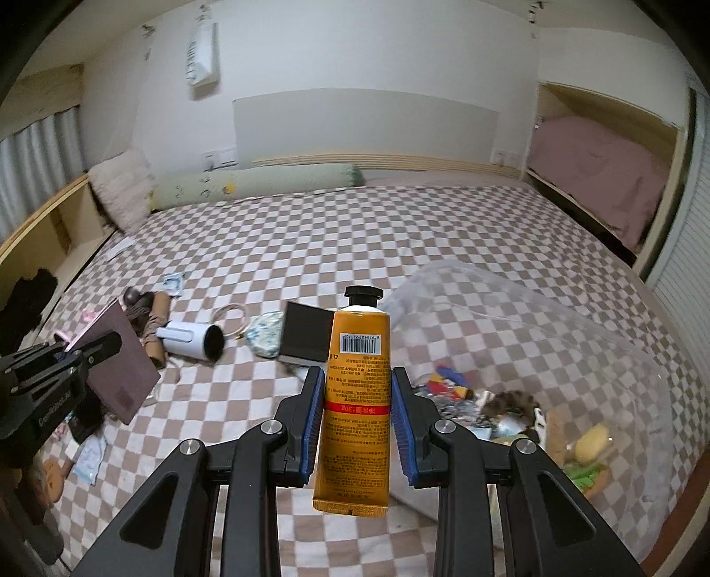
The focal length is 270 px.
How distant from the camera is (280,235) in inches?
29.63

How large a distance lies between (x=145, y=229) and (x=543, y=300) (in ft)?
3.945

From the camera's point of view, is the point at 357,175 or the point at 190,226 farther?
the point at 357,175

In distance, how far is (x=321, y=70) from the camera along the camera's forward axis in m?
0.760

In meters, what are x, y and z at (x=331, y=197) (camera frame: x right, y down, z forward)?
(-0.096, -0.393, 0.942)

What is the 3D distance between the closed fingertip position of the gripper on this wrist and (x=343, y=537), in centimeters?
27.9

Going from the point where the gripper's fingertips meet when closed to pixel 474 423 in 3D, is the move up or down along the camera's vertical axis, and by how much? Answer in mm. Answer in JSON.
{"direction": "down", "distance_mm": 112}

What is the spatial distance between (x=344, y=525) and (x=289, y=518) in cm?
7.0

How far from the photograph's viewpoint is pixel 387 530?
0.849 feet

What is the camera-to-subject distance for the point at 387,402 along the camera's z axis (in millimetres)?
108

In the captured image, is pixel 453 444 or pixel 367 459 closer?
pixel 453 444

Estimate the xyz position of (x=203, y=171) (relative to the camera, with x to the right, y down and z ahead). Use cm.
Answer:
(-68.1, -59.2, 97.0)

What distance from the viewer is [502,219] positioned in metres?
0.834

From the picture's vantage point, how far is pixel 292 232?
76.8 cm

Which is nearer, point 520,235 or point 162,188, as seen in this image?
point 520,235

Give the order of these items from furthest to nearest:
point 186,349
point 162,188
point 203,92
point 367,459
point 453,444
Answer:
point 162,188
point 203,92
point 186,349
point 367,459
point 453,444

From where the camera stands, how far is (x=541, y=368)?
1.405 feet

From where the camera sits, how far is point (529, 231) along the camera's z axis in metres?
0.782

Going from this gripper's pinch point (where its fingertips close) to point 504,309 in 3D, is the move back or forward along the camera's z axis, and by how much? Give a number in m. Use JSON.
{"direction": "forward", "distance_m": 0.175}

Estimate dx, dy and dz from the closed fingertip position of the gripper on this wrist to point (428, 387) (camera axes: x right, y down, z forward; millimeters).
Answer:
(96, 75, 228)

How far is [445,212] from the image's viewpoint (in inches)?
33.83

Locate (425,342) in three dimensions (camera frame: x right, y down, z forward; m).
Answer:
(0.124, 0.066, 0.487)

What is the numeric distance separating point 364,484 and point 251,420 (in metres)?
0.334

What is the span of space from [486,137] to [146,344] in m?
1.464

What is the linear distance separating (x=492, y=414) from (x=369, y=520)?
8.47 inches

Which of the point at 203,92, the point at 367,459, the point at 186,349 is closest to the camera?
the point at 367,459

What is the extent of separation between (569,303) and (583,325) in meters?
0.404
